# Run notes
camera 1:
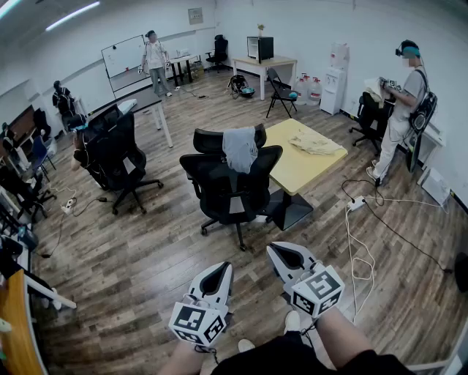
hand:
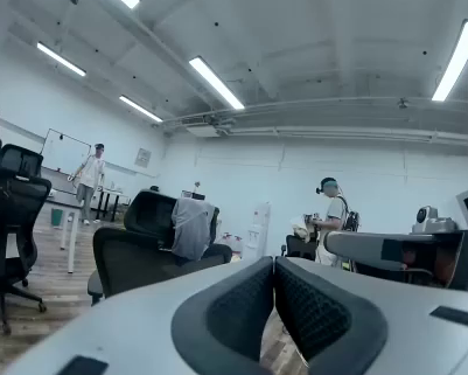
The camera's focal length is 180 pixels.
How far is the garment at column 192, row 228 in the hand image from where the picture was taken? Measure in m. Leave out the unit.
0.51
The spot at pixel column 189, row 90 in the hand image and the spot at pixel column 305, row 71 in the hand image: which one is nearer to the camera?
spot at pixel column 305, row 71 in the hand image
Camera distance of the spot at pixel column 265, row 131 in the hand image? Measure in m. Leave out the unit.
3.38
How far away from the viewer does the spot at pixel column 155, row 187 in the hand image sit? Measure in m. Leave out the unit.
5.43
